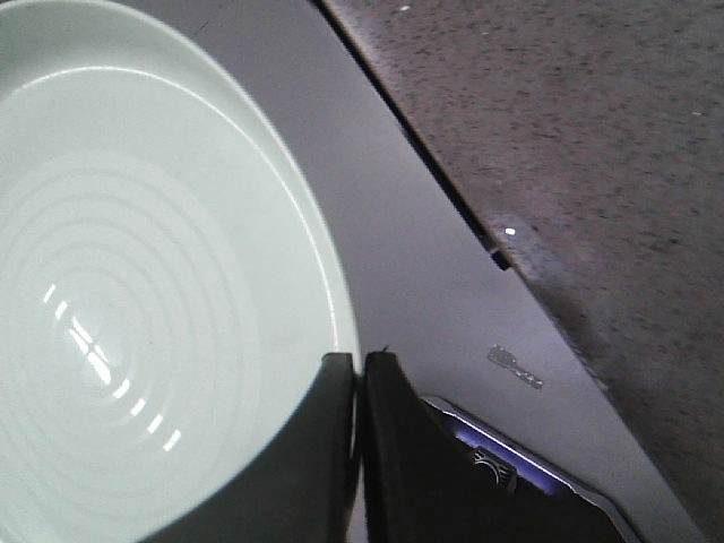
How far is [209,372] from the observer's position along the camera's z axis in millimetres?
151

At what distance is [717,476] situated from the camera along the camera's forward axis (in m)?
0.24

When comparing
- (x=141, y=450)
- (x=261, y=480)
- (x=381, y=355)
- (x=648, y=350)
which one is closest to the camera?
(x=261, y=480)

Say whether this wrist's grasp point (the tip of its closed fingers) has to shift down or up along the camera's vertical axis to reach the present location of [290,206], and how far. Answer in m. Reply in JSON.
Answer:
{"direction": "up", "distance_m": 0.041}

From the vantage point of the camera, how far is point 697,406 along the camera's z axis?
0.797ft

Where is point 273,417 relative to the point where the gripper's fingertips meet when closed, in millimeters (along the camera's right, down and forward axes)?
(-23, 13, 23)

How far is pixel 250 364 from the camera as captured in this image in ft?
0.48

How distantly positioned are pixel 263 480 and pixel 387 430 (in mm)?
22

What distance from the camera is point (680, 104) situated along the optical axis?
0.25 metres

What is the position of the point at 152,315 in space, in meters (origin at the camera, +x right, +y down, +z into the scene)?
(-0.058, 0.019, 0.156)

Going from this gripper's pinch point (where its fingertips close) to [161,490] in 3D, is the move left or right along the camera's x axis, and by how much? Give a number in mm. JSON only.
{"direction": "left", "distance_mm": 55}

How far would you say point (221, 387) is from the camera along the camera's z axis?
14.9 cm

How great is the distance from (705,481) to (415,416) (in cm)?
22.2

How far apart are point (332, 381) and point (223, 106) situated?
82mm

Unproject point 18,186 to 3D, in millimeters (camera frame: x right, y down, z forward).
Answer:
(-103, -19, 170)

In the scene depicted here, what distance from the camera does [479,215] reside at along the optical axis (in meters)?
0.27

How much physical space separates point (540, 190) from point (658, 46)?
0.08 m

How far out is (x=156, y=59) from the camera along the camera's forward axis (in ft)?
0.50

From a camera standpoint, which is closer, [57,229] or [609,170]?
[57,229]

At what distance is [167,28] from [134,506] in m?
0.13

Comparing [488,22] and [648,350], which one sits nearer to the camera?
[648,350]

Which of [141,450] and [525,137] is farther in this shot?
[525,137]

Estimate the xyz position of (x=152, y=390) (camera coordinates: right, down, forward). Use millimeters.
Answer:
(-58, 40, 156)

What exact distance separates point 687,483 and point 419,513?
0.24 meters

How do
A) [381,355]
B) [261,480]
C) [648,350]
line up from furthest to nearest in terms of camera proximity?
[648,350]
[381,355]
[261,480]

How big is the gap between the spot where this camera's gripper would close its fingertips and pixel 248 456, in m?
0.04

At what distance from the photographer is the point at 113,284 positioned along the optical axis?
16.1 centimetres
